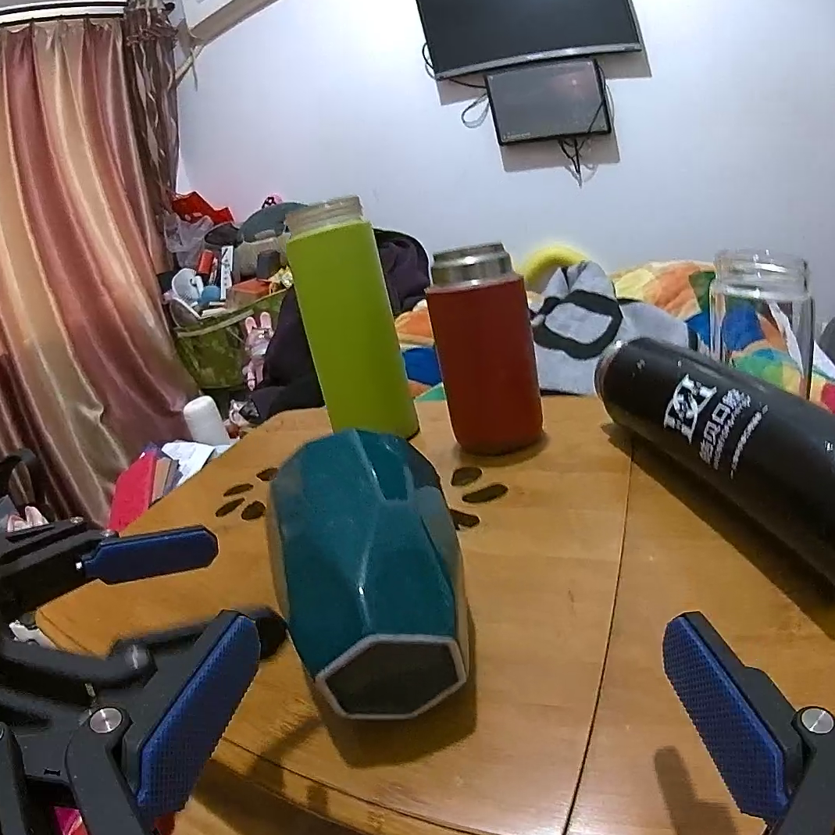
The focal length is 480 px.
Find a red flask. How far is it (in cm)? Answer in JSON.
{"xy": [478, 304], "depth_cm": 25.8}
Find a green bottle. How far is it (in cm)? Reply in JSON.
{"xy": [335, 265], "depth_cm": 28.2}
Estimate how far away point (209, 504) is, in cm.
32.6
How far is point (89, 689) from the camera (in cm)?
8.5
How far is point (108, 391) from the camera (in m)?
1.496
